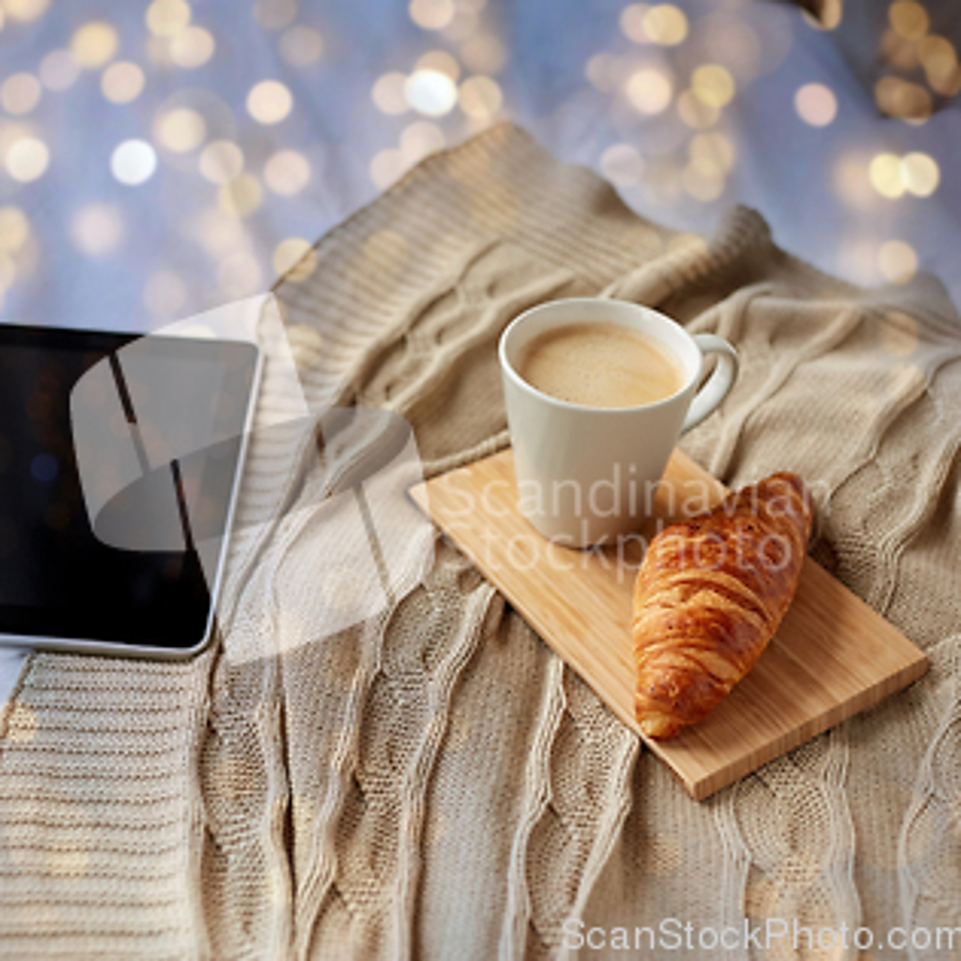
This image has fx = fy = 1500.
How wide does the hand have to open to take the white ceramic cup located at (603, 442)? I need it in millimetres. About 92mm.
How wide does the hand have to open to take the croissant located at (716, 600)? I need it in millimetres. About 66mm.
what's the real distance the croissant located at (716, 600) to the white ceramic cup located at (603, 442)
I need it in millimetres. It's about 90mm.
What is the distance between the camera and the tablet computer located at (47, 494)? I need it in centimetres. The tablet computer located at (47, 494) sits about 78.2cm away.
